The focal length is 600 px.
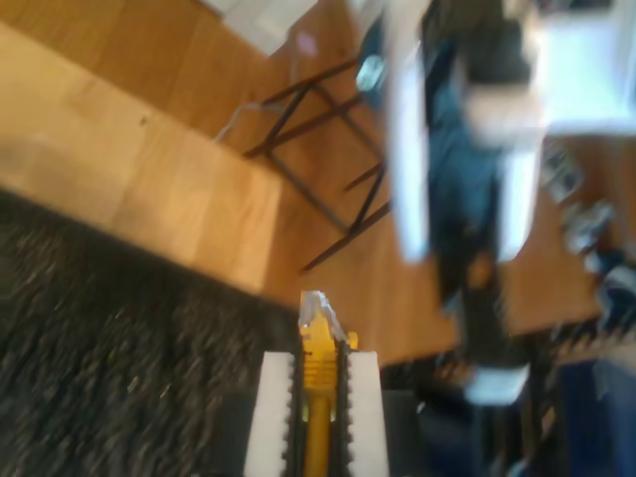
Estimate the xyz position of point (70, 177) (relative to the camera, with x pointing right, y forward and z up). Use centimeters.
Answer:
(-23.8, 56.8, 5.5)

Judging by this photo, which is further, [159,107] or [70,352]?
[159,107]

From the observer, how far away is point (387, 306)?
1996mm

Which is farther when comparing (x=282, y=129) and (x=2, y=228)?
(x=282, y=129)

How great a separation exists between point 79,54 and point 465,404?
4.345 feet

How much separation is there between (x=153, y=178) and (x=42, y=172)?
0.369 ft

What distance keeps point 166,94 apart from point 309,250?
612 mm

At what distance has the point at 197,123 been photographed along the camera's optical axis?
1.743 m

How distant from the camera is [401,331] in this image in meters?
2.011

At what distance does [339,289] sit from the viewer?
1.884 metres

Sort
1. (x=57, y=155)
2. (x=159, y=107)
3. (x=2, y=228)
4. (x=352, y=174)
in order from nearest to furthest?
(x=2, y=228)
(x=57, y=155)
(x=159, y=107)
(x=352, y=174)

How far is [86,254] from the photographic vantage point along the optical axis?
1.549 feet

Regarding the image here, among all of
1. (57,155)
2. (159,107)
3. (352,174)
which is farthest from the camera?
(352,174)

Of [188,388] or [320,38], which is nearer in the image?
[188,388]

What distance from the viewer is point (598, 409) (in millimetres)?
556

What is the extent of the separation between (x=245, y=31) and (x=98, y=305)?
1.730 meters

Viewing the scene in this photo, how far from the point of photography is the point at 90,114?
0.605 meters

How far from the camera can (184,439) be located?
47.7cm

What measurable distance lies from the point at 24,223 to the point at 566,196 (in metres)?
3.140

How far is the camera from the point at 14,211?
17.62 inches

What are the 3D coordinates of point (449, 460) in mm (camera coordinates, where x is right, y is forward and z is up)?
(147, 721, -265)

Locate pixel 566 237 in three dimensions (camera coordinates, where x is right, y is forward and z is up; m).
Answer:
(1.238, 3.123, -0.004)

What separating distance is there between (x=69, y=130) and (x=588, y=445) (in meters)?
0.556
